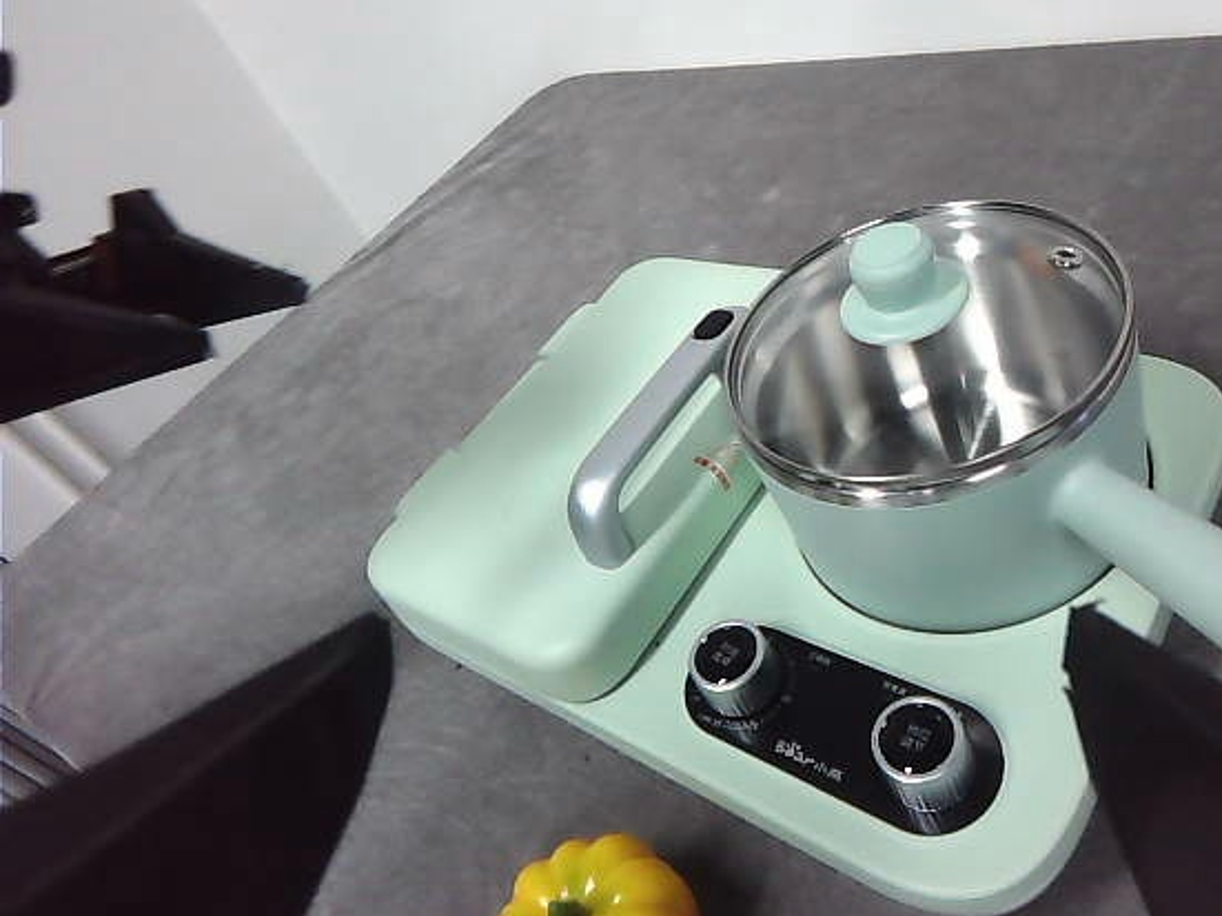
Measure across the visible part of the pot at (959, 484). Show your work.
Actual size ≈ 17.6 cm
Opposite edges: (938, 629), (986, 202)
Apparent size = √((986 - 938)² + (629 - 202)²) = 430 px
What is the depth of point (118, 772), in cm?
8.5
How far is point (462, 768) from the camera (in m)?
0.497
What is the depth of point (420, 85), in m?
1.275
